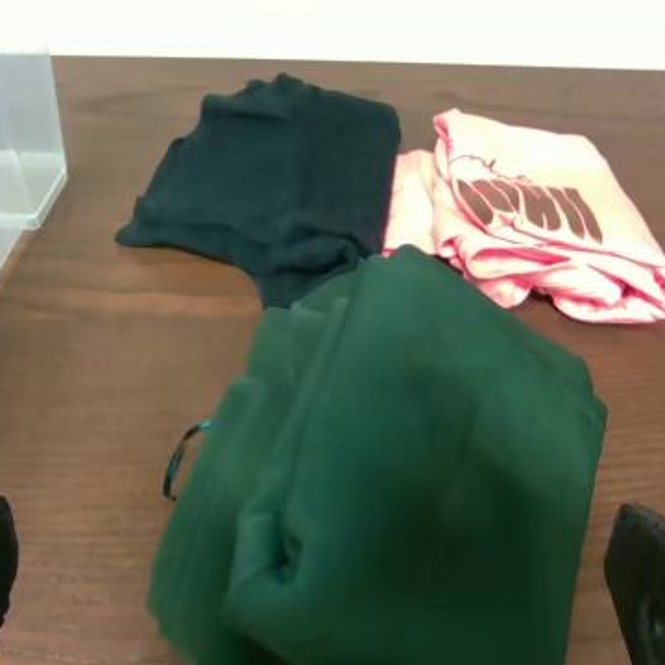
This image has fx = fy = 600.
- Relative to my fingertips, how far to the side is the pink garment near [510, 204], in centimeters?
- right: 10.6 cm
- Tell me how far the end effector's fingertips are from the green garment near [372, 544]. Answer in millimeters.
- approximately 81 mm
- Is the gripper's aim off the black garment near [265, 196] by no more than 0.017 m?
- nope
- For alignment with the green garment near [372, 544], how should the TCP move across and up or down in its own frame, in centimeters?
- right: 1.7 cm and down: 5.5 cm
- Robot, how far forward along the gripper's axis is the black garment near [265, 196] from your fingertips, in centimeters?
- approximately 29.3 cm
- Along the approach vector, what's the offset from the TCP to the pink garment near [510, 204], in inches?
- approximately 9.9 in
